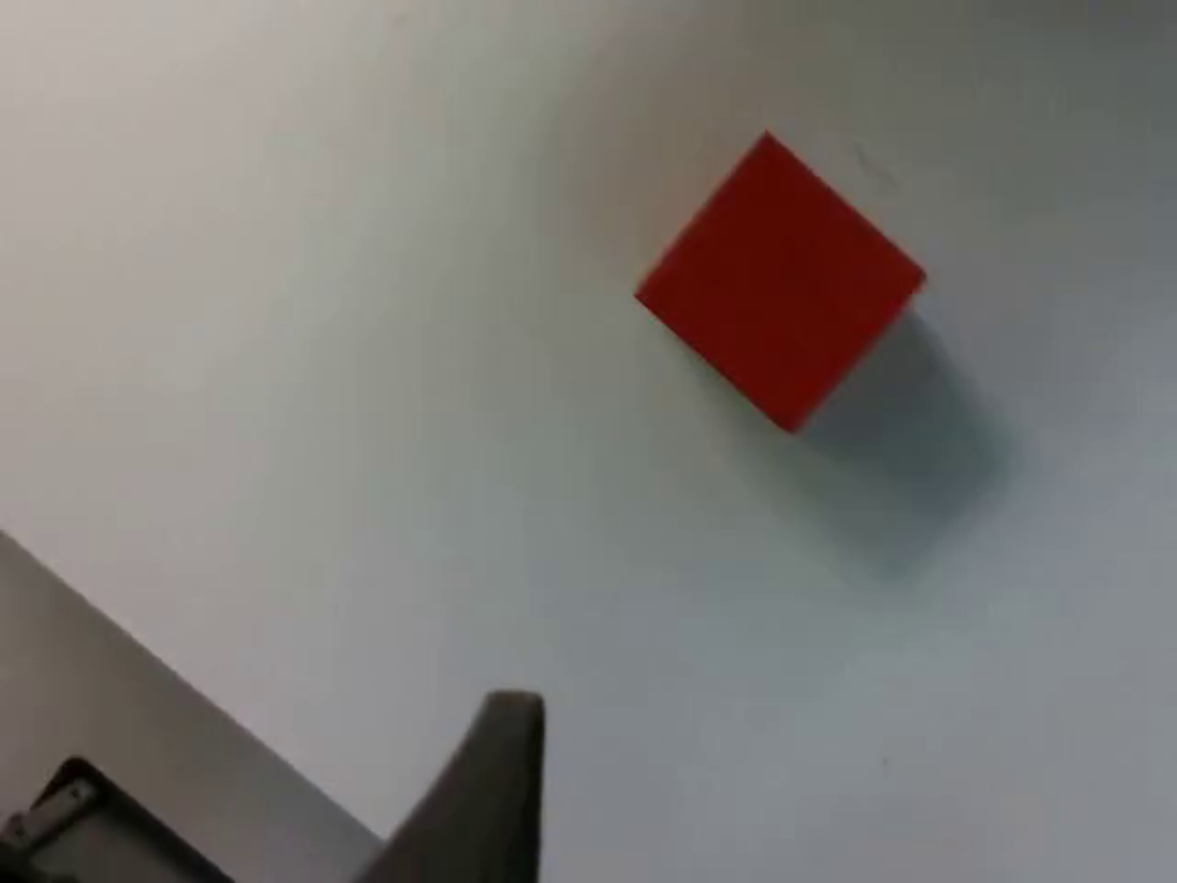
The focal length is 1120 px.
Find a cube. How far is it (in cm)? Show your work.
Pixel: (780, 278)
Edges: (698, 212), (862, 357)
Apparent size = sqrt((862 - 698)**2 + (357 - 212)**2) = 219 px
True size ~ 5.1 cm
Depth = focal length * true size / apparent size = 1120 * 5.1 / 219 = 26.1 cm
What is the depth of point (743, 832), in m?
0.327
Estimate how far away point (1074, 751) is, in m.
0.314
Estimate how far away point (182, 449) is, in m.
0.335
